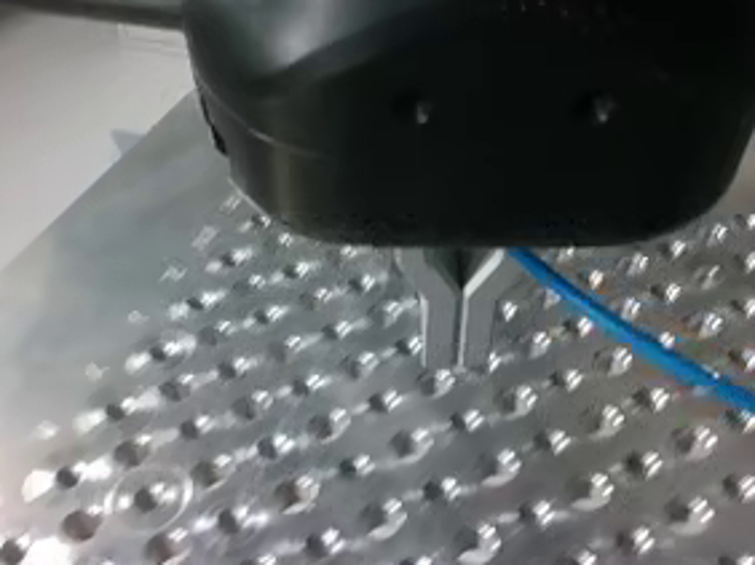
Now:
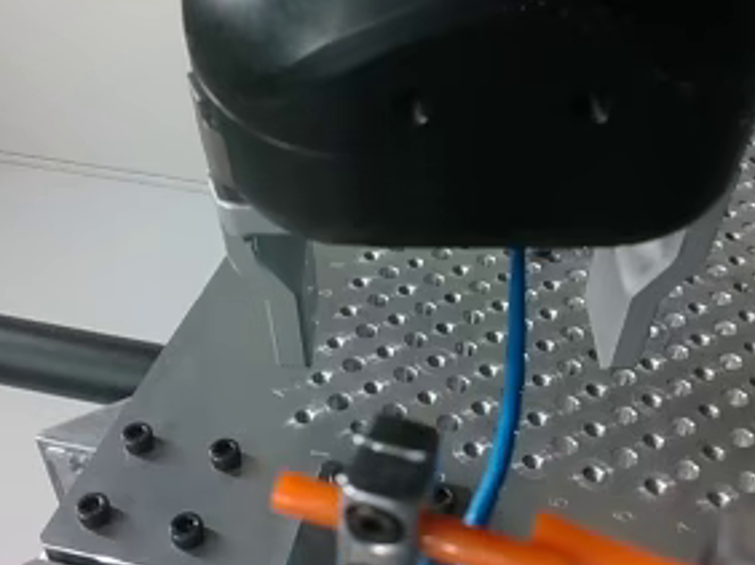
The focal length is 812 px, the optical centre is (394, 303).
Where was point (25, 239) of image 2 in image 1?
[162, 111]
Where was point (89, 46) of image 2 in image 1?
out of view
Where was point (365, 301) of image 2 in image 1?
out of view
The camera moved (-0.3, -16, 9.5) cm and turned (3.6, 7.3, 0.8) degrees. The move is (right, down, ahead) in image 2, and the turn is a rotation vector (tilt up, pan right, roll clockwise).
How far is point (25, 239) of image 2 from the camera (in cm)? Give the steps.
Same point in image 1: (162, 111)
Lens distortion: small
With the camera's turn undone = (162, 111) rotated by (-3.6, -7.3, -0.8) degrees = (47, 161)
Disparity in y = 161 - 239 = -78 px
Pixels from centre = 161 - 303 = -142 px
Depth = (focal length · move down - pixels from centre · move ahead) / disparity = (812 · (-16) - (-142) · 9.5) / (-78) = (-12992 - (-1349)) / (-78) = -11643 / (-78) = 149.3 cm
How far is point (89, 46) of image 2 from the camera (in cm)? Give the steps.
Same point in image 1: out of view, so can't triangulate
Depth ≈ 148.1 cm
